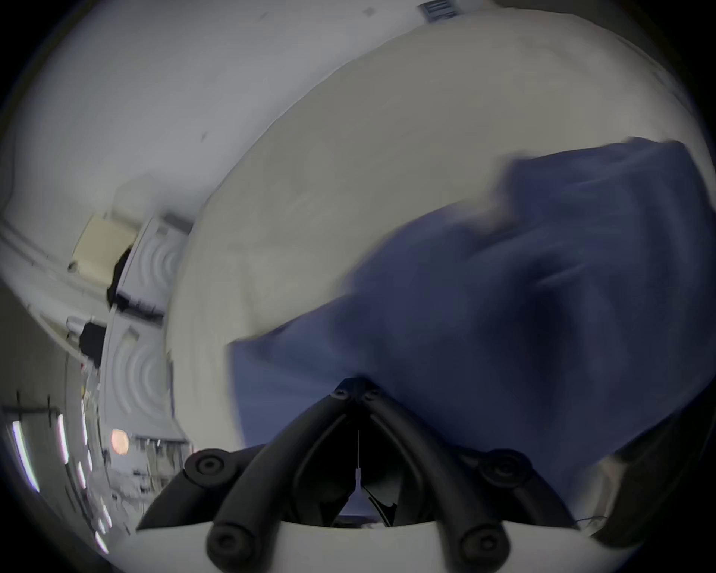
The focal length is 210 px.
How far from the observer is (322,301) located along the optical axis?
174 millimetres

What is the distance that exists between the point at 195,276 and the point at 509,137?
0.692 metres

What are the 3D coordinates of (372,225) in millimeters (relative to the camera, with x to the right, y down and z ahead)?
(12, -51, 169)

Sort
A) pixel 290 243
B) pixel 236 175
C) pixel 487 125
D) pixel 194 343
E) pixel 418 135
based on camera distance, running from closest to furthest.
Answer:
1. pixel 487 125
2. pixel 418 135
3. pixel 290 243
4. pixel 194 343
5. pixel 236 175

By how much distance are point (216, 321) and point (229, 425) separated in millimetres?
167

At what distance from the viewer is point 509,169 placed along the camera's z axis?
0.114 m

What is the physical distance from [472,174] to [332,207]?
136mm

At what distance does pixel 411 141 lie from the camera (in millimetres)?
177

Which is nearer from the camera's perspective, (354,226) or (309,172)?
(354,226)

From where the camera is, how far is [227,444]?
0.205 meters

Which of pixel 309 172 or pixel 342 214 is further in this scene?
pixel 309 172

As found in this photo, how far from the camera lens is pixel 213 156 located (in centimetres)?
80.4

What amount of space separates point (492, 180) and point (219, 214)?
0.692 m

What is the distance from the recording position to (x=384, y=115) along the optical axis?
220 mm

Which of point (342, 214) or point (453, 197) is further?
point (342, 214)

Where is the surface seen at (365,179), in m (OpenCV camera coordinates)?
(0.007, -0.107, 0.193)

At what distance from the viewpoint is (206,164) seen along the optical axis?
2.691 ft

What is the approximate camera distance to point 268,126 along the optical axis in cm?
77.5

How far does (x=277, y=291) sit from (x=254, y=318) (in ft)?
0.157

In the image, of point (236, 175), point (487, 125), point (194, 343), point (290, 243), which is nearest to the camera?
point (487, 125)

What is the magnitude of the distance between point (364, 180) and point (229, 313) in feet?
0.833

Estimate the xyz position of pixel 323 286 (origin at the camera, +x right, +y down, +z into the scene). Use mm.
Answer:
(-30, -1, 179)

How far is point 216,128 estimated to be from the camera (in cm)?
68.4
